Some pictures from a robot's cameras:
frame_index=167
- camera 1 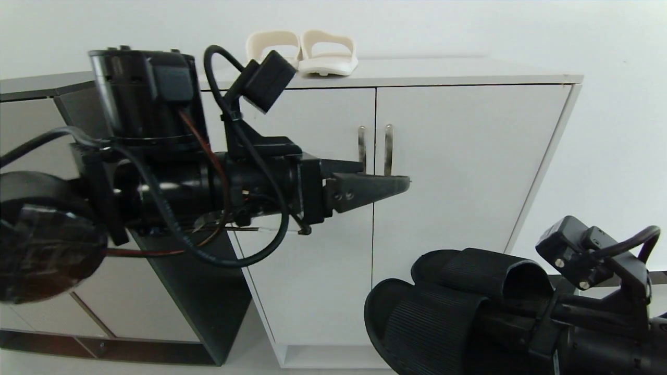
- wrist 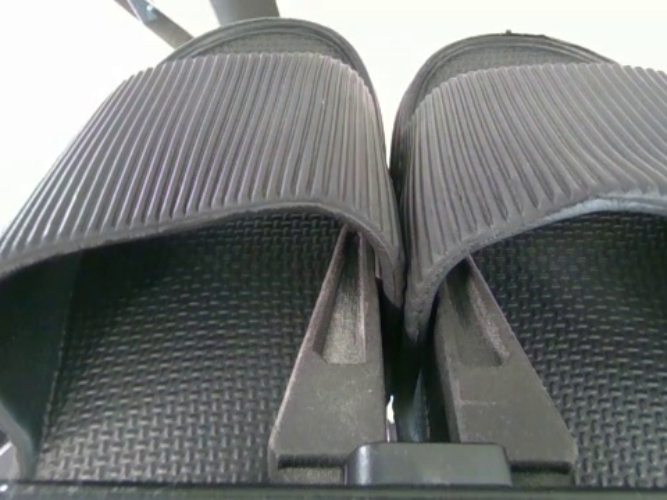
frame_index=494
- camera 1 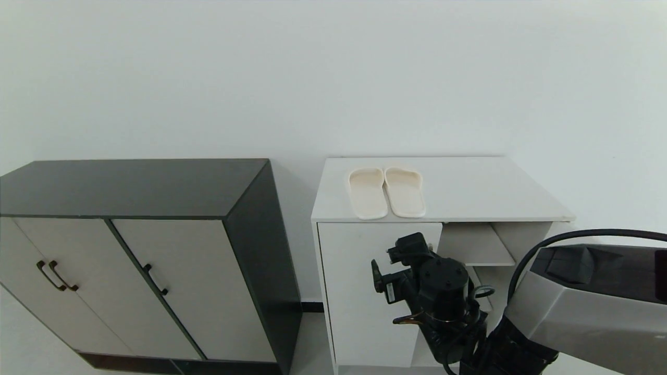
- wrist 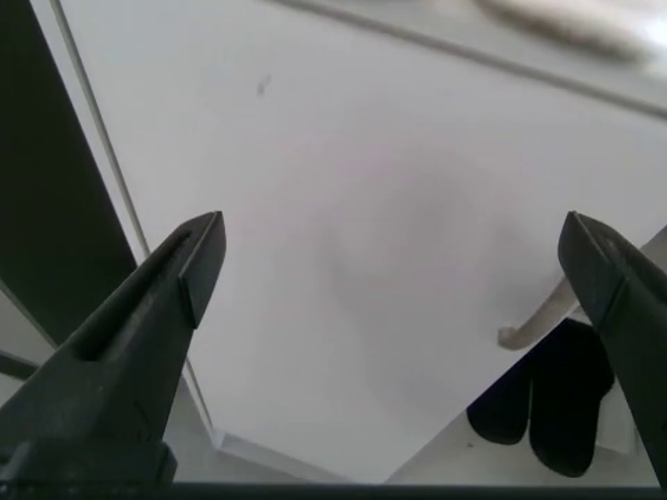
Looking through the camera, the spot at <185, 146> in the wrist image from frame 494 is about 0.270 m away.
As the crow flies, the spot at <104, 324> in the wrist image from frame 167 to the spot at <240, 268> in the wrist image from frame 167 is 0.034 m.
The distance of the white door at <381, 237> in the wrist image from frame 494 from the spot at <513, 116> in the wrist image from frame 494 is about 0.110 m.
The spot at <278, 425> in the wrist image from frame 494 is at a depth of 0.612 m.
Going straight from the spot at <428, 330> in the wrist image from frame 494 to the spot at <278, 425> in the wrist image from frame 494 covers 0.358 m.
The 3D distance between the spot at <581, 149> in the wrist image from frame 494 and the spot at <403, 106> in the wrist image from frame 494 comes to 0.080 m.
